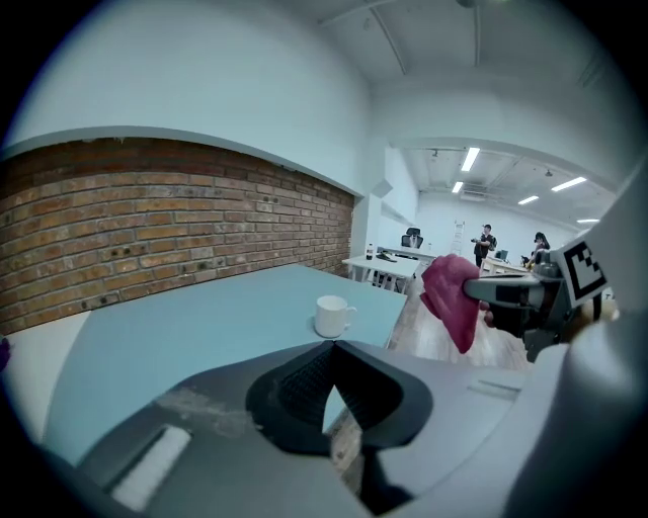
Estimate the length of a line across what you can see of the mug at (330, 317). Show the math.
Actual size ≈ 11.8 cm
Endpoints: (321, 336), (340, 297)
Apparent size = sqrt((340 - 321)^2 + (336 - 297)^2) = 43 px
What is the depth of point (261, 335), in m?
0.377
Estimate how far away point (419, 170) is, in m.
3.550
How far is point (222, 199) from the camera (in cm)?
64.5
